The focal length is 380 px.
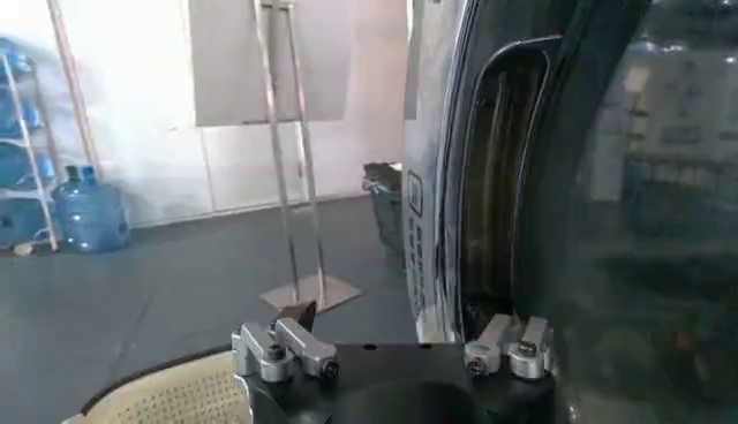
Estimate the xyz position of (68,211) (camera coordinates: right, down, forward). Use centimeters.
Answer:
(-180.8, -4.8, 223.8)

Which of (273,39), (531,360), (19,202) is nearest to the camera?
(531,360)

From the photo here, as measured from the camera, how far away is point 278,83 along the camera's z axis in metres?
1.24

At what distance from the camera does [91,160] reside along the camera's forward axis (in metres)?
2.49

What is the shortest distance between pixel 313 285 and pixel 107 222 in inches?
59.09

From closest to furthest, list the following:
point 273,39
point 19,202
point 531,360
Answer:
point 531,360 → point 273,39 → point 19,202

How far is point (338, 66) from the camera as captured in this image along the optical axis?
1346 millimetres

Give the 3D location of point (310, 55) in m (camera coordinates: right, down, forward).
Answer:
(-0.210, -0.547, 1.273)

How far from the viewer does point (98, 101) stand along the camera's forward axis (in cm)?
245.2

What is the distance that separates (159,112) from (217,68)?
71.49 inches

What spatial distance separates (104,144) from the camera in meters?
2.51

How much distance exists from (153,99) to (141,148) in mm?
340

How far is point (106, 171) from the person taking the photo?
254.0 cm

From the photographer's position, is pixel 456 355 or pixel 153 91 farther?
pixel 153 91

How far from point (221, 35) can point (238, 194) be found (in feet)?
6.39

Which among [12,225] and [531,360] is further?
[12,225]

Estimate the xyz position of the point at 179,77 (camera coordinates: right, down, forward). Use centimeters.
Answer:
(-133.7, -97.4, 260.7)

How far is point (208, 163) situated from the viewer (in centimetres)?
278.6

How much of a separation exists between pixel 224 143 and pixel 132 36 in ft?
2.82

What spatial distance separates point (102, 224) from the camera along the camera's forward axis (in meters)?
2.28

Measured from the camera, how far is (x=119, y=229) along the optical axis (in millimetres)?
2349

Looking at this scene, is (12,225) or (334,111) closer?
(334,111)

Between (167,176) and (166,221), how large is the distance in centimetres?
32.4
